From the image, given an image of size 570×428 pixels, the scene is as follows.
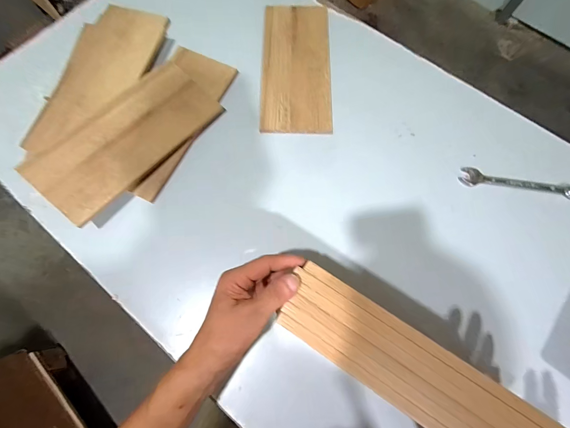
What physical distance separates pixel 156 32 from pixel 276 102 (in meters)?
0.280

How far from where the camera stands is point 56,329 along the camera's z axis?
1198 millimetres

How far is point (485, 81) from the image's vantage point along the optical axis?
165.7 cm

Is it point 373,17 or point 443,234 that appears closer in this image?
point 443,234

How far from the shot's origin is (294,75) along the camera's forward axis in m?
0.516

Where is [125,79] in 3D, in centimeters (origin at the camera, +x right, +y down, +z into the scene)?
(-28.4, -23.9, 47.6)

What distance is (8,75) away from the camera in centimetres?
51.4

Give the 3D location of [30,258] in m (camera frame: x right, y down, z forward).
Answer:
(-1.152, 0.201, 1.227)

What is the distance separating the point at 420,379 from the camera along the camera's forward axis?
0.270 m

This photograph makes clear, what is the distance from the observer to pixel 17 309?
3.961ft

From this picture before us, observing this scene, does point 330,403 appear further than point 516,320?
No

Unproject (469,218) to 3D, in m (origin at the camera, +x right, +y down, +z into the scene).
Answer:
(0.308, 0.006, 0.456)

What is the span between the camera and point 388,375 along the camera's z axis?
0.270 metres

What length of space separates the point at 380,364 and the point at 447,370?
2.61 inches

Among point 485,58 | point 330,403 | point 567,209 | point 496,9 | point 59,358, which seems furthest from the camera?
point 496,9

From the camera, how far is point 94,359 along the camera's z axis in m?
1.181

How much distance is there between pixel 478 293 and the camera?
0.425 m

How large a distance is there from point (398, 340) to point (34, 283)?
1559 millimetres

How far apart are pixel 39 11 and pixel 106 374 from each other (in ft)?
7.171

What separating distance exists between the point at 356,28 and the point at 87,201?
1.977 feet

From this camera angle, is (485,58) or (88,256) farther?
(485,58)

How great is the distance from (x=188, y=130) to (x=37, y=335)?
1255 mm

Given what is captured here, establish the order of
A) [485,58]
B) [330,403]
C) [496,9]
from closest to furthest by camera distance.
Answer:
1. [330,403]
2. [485,58]
3. [496,9]
